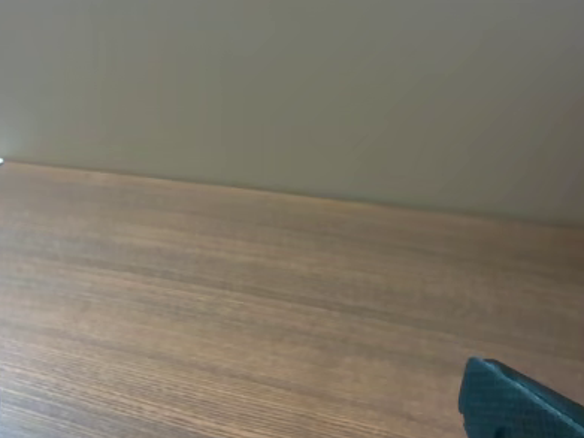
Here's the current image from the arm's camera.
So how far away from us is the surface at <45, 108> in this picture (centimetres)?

Roughly 63.7 cm.

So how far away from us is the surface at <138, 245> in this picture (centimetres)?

Roughly 50.0 cm.

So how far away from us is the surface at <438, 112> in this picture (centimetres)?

Roughly 55.9 cm.

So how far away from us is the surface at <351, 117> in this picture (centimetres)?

Roughly 57.7 cm.

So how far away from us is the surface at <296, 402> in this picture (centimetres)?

Roughly 33.3 cm.

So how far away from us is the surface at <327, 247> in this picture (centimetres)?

Roughly 52.3 cm.

